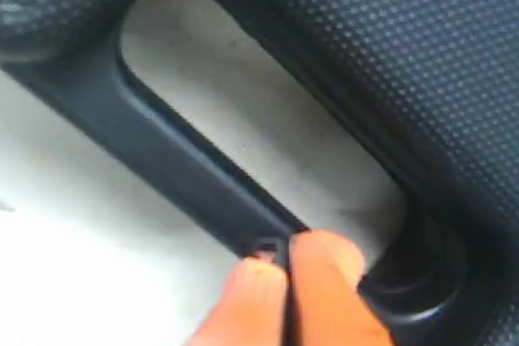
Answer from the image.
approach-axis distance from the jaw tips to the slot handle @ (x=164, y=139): 5 millimeters
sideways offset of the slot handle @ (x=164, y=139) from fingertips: 23 millimeters left
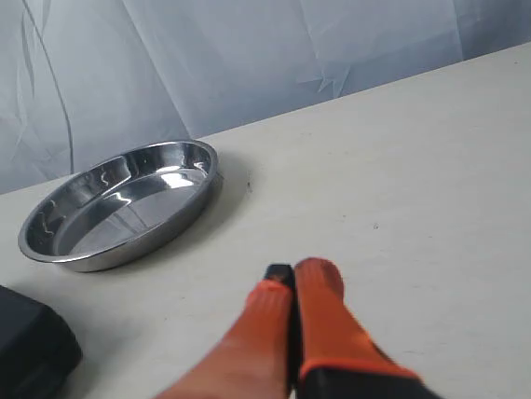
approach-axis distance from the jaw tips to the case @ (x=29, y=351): 177 millimeters
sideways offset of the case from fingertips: 196 millimeters left
